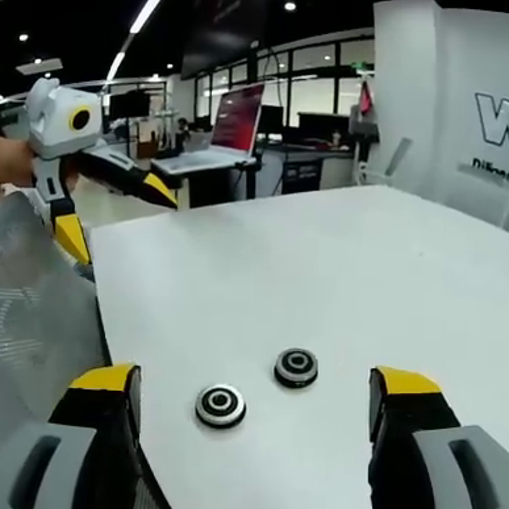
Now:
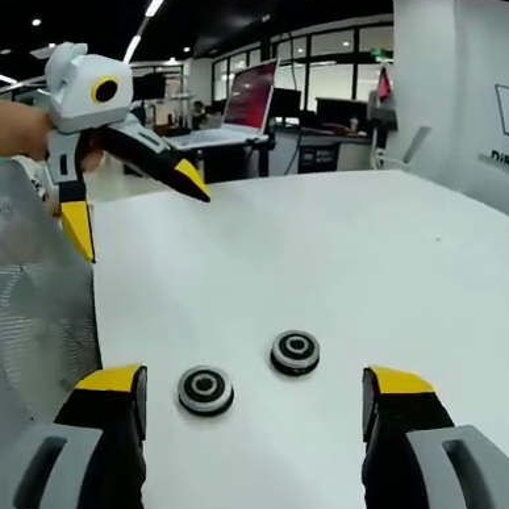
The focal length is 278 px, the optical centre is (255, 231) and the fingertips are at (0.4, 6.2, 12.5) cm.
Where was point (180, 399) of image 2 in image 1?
[198, 413]
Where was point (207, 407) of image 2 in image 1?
[222, 420]
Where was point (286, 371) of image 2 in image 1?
[288, 384]
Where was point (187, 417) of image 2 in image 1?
[204, 430]
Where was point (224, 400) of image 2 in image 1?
[237, 414]
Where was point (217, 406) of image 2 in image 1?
[232, 419]
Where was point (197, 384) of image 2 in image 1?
[213, 400]
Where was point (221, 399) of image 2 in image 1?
[235, 412]
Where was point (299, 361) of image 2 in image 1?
[300, 375]
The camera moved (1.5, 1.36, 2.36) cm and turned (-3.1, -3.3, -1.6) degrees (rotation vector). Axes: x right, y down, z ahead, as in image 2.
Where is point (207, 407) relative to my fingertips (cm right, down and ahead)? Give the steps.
Same point in image 1: (222, 420)
Lens distortion: noticeable, but triangulation still works here
With the camera's turn undone = (222, 420) rotated by (3.1, 3.3, 1.6) degrees = (234, 397)
Parallax in x = 234 − 207 = 27 px
Pixels from centre = 234 − 255 = -21 px
Depth = (focal length × move right − pixels from centre × move ahead) / parallax = (278 × 1.5 − (-21) × 2.36) / 27 = (417 − (-49.56)) / 27 = 466.56 / 27 = 17.3 cm
Right of the camera ≈ -3.5 cm
Down from the camera ≈ 12.9 cm
Offset = (right, down, depth) − fingertips = (-3.5, 12.9, 17.3) − (0.4, 6.2, 12.5) = (-3.9, 6.7, 4.8) cm
Between the fingers? no
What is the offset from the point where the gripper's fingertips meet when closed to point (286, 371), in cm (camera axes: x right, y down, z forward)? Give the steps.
Same point in image 1: (288, 384)
Lens distortion: too large to triangulate
Depth by eye ≈ 21.5 cm
Right of the camera ≈ 2.6 cm
Down from the camera ≈ 12.0 cm
Offset = (right, down, depth) − fingertips = (2.6, 12.0, 21.5) − (0.4, 6.2, 12.5) = (2.2, 5.8, 9.0) cm
Between the fingers? no
